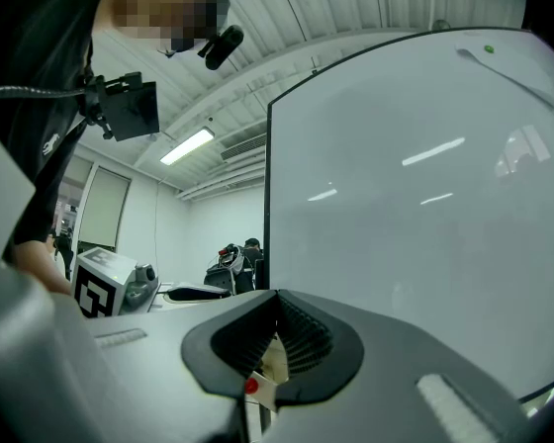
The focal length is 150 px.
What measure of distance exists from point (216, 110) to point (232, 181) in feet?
3.982

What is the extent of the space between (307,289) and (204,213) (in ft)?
11.254

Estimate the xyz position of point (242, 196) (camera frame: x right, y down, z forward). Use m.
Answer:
(-0.665, -0.490, 2.839)

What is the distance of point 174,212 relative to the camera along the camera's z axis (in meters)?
3.143

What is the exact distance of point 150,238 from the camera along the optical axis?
2.643 m

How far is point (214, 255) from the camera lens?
292.1 cm

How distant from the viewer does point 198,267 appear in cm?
306.1

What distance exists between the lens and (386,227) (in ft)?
0.701

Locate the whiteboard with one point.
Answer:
(423, 195)

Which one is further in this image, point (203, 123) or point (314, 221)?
point (203, 123)

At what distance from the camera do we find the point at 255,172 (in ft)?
7.629

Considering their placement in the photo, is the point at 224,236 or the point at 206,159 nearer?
the point at 206,159

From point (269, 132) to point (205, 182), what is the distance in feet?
8.719

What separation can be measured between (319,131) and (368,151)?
0.139m

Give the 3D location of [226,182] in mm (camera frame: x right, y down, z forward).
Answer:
(-920, -704, 2567)

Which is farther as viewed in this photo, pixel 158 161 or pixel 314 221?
pixel 158 161

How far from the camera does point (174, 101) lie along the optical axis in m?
1.278

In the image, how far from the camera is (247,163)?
224.3cm
